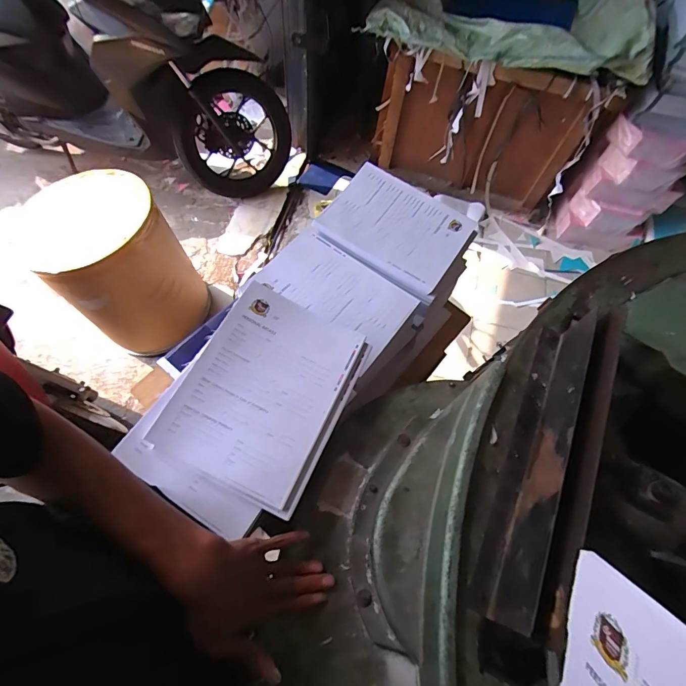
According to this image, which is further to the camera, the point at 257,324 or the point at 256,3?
the point at 256,3

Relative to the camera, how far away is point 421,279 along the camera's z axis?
2.222ft

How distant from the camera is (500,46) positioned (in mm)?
1371

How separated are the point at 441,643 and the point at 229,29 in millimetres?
2423

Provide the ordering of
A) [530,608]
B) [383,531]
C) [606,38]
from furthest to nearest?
1. [606,38]
2. [383,531]
3. [530,608]

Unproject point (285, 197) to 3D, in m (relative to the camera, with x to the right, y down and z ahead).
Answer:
(-0.281, -0.706, 1.917)

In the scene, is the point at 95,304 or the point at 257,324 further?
the point at 95,304

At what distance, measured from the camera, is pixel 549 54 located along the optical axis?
1.284 m

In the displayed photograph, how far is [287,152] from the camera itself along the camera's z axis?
183.9 cm

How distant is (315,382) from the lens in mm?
516

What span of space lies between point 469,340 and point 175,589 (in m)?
1.466

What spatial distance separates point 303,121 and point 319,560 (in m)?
1.920

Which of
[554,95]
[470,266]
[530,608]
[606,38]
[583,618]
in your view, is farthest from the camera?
[470,266]

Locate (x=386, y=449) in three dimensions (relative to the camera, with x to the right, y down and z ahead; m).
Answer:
(0.060, 0.146, 0.537)

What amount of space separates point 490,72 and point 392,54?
1.197ft

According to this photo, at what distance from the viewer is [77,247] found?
1.663 m

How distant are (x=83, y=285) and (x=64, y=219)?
60.6cm

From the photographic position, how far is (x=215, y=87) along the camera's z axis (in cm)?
160.9

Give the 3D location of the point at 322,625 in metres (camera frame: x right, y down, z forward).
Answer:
(-0.023, 0.320, 0.446)

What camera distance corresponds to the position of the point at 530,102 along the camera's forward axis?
1.497m

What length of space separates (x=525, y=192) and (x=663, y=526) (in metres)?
1.764

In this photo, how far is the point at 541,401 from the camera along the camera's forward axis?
500 mm

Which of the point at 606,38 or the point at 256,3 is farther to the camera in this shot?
the point at 256,3
